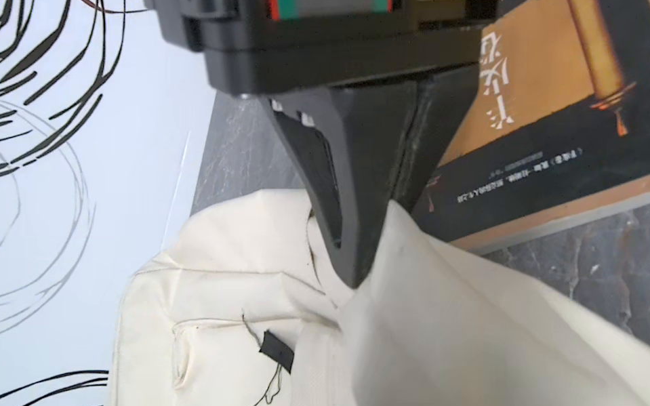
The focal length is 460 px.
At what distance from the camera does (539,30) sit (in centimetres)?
20.1

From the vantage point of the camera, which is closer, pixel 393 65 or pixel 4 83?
pixel 393 65

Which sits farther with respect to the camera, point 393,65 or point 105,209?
point 105,209

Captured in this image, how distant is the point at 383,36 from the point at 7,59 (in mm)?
475

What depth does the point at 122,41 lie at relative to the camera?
50.6 centimetres

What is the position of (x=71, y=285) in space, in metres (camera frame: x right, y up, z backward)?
(-0.249, -0.076, -0.485)

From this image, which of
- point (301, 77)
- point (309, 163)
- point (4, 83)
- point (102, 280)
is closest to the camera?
point (301, 77)

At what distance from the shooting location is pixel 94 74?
1.617 ft

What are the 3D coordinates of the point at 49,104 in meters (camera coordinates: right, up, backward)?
(-0.265, 0.091, -0.473)

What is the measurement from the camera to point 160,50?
52.7 centimetres

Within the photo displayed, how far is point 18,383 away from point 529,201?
0.489m

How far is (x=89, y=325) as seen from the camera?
493mm

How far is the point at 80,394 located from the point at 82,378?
15mm

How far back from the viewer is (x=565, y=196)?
17.6cm

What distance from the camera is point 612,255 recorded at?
17.0 centimetres

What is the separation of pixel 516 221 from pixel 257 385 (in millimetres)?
195

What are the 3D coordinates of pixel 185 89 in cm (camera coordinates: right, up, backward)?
(-15.8, 12.4, -54.3)

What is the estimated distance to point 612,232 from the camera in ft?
0.564

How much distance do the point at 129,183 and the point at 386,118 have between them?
1.496 feet

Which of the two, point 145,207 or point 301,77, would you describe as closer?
point 301,77

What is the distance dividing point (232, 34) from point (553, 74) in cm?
16.0

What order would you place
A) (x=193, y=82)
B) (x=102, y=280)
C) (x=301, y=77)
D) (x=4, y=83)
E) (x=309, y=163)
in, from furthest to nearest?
(x=193, y=82), (x=102, y=280), (x=4, y=83), (x=309, y=163), (x=301, y=77)

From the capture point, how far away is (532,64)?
20.0cm
